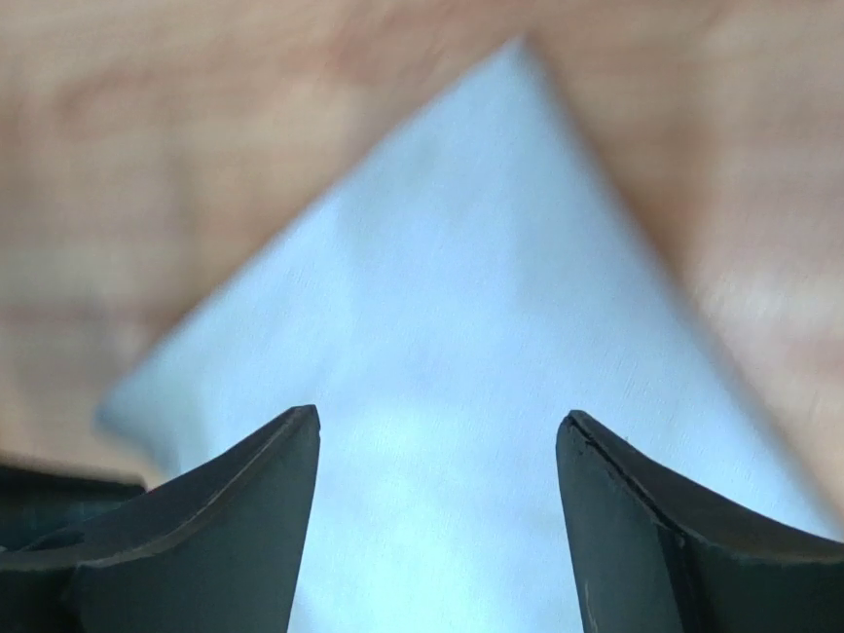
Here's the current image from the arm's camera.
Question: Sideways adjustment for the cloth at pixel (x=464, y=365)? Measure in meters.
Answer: Right: 0.012 meters.

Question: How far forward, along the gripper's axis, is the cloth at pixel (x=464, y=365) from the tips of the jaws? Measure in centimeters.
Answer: Roughly 7.7 centimeters.

